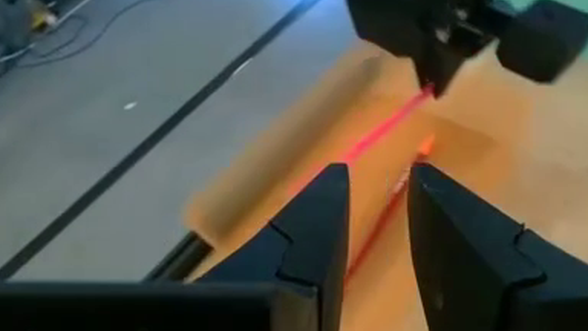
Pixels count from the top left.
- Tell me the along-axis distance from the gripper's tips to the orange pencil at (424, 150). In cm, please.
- Around 33.4 cm to go.
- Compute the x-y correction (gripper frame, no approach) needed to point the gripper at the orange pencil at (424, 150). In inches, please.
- Move the gripper 2.9 in right and 5.8 in down.
